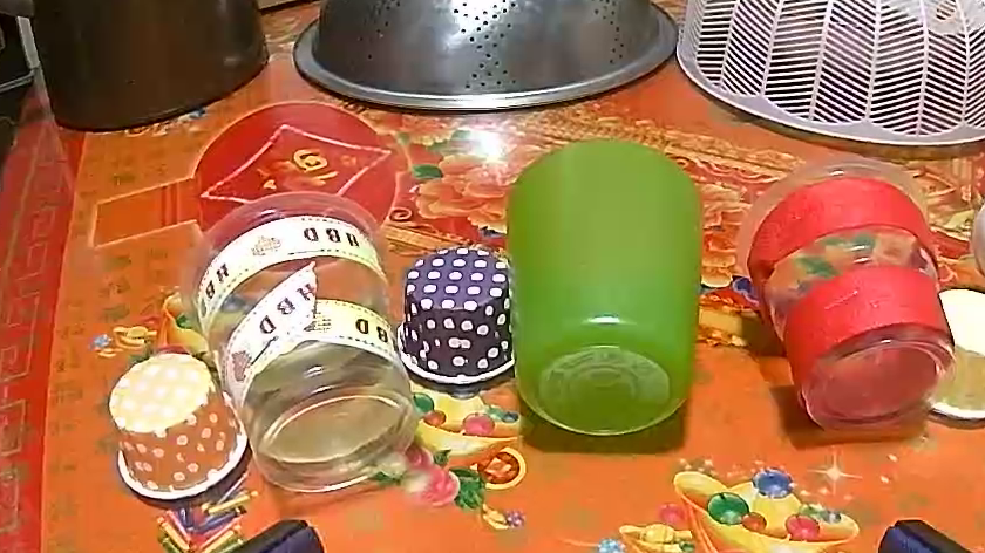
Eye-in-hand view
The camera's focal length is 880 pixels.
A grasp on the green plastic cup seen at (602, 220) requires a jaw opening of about 6.0 cm.
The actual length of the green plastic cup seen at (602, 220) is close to 10.1 cm.
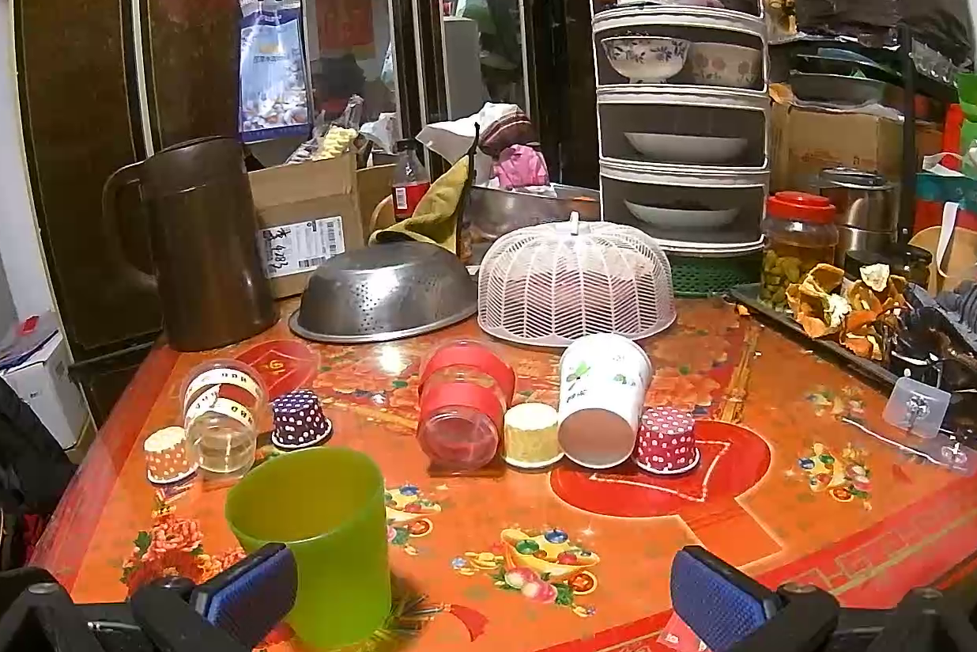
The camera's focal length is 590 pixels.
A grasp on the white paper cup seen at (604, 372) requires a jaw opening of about 5.7 cm.
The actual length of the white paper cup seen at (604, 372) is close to 9.8 cm.
